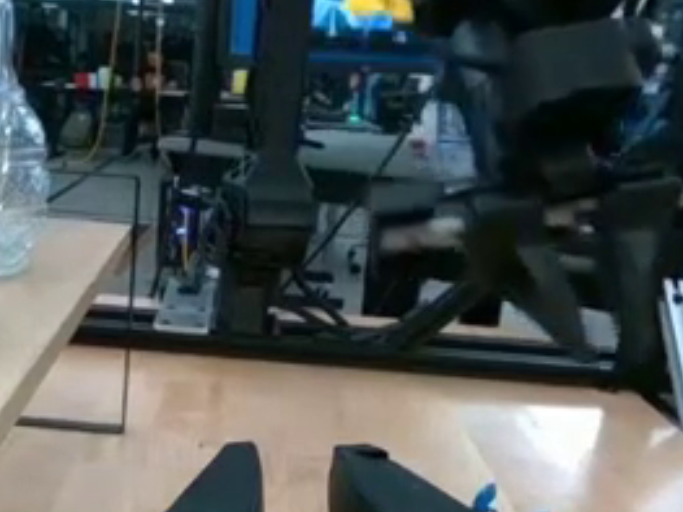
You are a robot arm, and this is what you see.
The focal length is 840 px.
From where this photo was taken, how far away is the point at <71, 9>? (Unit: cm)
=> 398.1 cm.
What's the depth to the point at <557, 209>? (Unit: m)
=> 0.413 m.
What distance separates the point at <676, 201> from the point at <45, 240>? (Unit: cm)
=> 32.5 cm.
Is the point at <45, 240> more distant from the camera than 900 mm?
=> No.
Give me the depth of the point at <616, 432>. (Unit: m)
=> 0.712 m.
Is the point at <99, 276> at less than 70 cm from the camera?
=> Yes.
